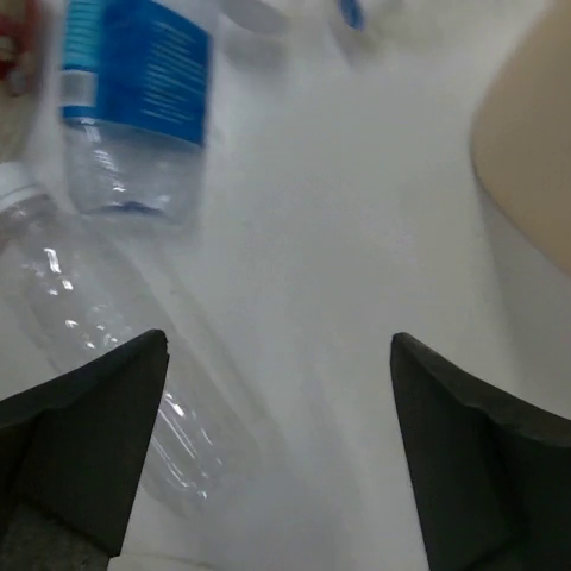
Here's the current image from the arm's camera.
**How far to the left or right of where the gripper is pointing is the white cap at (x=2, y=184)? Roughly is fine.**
6 inches left.

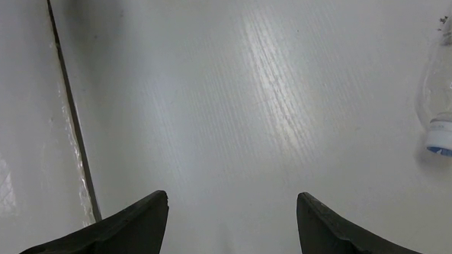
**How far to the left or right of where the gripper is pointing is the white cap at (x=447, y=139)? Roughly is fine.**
7 inches right.

